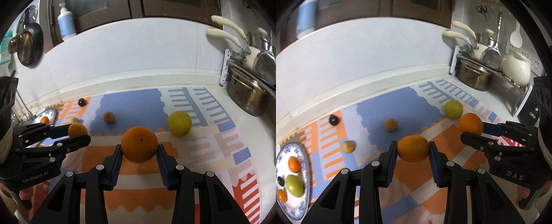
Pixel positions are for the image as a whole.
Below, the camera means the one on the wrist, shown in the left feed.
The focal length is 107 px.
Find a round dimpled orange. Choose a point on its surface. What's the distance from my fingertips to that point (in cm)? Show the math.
Where the fingertips would meet: pixel (140, 147), depth ~ 12.9 cm
Round dimpled orange: pixel (139, 144), depth ~ 9.8 cm
Forward = object depth - fingertip depth = 9.8 - 12.9 = -3.1 cm
Right of the fingertips ~ -0.1 cm
Down from the fingertips ~ -1.3 cm
Distance = sqrt(forward**2 + right**2 + down**2) = sqrt((-3.1)**2 + (-0.1)**2 + (-1.3)**2) = 3.4 cm
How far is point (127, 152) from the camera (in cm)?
9.9
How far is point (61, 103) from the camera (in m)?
0.361
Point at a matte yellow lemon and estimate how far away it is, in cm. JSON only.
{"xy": [179, 123], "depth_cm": 17.6}
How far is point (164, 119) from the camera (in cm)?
24.1
